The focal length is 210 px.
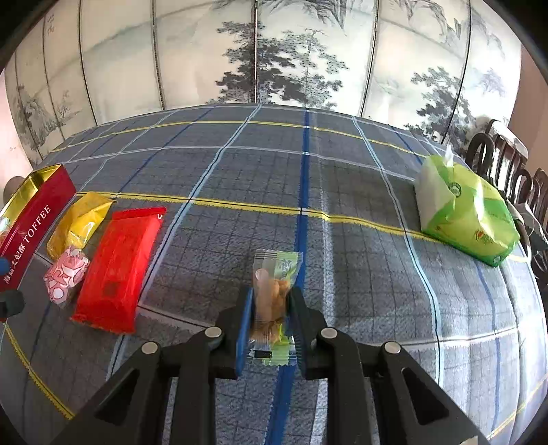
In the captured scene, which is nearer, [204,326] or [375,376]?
[375,376]

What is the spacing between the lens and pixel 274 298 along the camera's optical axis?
110mm

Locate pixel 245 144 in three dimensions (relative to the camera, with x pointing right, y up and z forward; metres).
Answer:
(-0.033, 0.124, 0.263)

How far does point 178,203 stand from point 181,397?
0.173 metres

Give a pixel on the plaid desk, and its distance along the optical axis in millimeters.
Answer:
[343, 177], 218 millimeters

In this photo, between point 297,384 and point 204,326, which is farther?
point 204,326

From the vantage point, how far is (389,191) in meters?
0.209

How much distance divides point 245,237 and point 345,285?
0.081 m

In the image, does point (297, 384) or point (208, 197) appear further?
point (208, 197)

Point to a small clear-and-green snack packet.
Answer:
(274, 291)

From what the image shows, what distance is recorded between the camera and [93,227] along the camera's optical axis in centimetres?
15.5

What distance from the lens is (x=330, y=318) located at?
11.8 cm

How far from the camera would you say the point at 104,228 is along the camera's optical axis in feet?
0.530

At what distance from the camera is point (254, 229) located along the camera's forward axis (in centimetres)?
16.5

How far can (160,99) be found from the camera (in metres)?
0.790

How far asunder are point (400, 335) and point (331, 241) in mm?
89

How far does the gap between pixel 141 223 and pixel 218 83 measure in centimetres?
88.6

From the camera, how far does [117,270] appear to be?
0.120 m

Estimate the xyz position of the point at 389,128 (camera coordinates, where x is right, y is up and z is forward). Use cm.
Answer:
(27.2, 24.6, 37.6)

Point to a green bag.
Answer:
(465,212)
